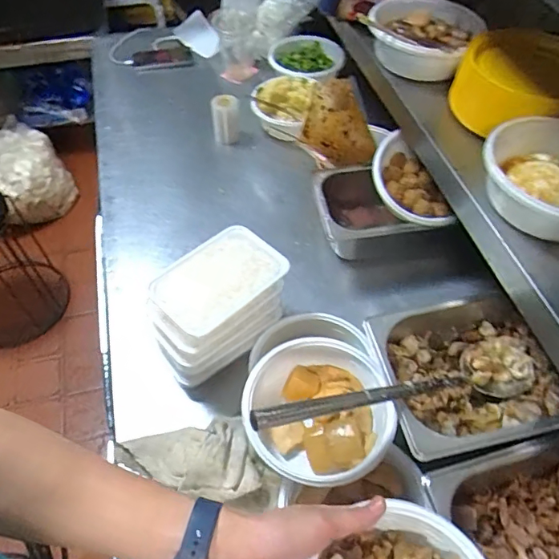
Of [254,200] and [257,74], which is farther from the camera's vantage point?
[257,74]

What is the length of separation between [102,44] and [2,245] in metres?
0.75

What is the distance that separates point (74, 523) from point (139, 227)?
1.938 ft

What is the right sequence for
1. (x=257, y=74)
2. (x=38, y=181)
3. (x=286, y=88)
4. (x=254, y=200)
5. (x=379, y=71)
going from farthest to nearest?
(x=38, y=181)
(x=257, y=74)
(x=286, y=88)
(x=254, y=200)
(x=379, y=71)

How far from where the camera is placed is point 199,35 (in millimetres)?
1166

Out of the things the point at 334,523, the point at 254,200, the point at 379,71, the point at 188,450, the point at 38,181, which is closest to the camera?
the point at 334,523

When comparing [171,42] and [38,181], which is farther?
[38,181]

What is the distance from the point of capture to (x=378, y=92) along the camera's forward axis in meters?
0.77

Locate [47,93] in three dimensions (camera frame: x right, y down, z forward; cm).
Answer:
(-92.4, -74.1, 193.2)

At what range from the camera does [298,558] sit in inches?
14.46

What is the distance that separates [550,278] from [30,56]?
6.160 feet

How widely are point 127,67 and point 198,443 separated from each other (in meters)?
0.99

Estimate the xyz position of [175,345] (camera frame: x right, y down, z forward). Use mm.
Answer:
(-131, 83, 602)

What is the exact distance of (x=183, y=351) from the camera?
598mm

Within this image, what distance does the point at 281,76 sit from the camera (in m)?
1.09

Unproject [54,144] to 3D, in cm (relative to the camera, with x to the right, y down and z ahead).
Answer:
(-94.1, -56.2, 201.9)

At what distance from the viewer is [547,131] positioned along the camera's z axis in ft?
1.86

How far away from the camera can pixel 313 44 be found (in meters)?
1.19

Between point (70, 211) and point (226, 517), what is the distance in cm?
186.1

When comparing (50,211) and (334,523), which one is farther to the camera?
(50,211)

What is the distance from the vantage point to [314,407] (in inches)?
17.65

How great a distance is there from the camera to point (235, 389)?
2.211ft

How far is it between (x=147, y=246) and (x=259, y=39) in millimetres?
653
